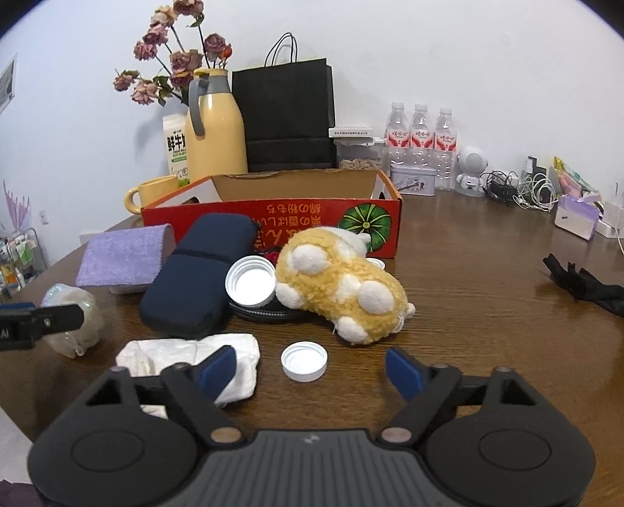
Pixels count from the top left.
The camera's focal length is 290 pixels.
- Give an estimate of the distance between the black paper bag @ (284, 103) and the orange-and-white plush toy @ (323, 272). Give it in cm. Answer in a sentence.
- A string stretched from the black paper bag @ (284, 103) to the orange-and-white plush toy @ (323, 272) would measure 58.6 cm.
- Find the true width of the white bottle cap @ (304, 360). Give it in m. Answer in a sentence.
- A gripper closing on the white bottle cap @ (304, 360) needs an opening of about 0.029 m.
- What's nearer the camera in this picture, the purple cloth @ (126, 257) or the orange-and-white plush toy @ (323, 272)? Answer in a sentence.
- Comparing the purple cloth @ (126, 257) and the orange-and-white plush toy @ (323, 272), the smaller distance from the camera belongs to the orange-and-white plush toy.
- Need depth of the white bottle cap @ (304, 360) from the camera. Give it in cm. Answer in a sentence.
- The white bottle cap @ (304, 360) sits 18.5 cm from the camera.
